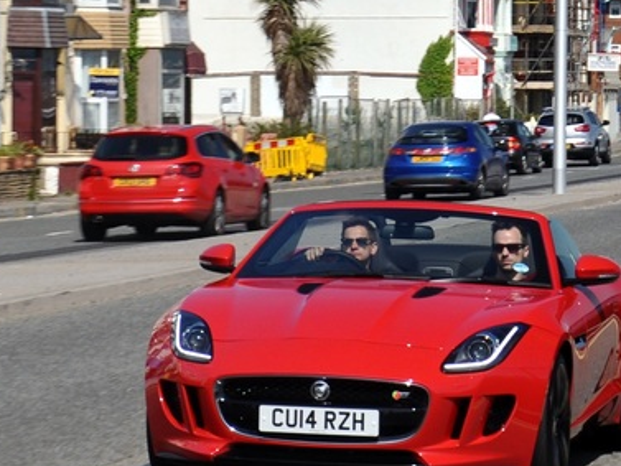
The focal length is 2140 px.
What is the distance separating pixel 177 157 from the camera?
29.8 meters

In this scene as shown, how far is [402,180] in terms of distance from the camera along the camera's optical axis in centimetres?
4146

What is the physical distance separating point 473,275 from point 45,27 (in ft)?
147

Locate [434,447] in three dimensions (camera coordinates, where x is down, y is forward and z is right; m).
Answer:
(0.84, 8.41, 0.48)

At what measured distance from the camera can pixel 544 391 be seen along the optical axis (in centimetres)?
864

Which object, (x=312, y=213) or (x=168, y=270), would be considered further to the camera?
(x=168, y=270)

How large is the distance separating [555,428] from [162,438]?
1.62 meters

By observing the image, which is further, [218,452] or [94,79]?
[94,79]

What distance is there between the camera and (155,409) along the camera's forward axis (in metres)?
8.80

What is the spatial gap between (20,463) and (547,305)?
2608 millimetres

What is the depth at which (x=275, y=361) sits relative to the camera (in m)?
8.51

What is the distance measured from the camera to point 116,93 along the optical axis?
49007 millimetres

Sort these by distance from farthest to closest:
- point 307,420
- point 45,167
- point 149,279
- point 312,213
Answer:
point 45,167
point 149,279
point 312,213
point 307,420

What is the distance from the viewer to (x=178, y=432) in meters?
8.71

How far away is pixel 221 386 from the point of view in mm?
8580

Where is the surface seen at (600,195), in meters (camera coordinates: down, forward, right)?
(-0.69, 39.38, 5.30)

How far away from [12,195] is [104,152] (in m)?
11.7

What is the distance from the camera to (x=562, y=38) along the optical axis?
4103cm

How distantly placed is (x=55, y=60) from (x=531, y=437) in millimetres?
48001

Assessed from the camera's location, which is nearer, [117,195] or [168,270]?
[168,270]

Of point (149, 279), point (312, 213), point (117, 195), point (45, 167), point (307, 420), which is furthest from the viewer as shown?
point (45, 167)

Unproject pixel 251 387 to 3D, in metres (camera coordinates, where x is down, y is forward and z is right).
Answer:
(0.62, 8.55, -0.24)

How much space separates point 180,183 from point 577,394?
20.4 m
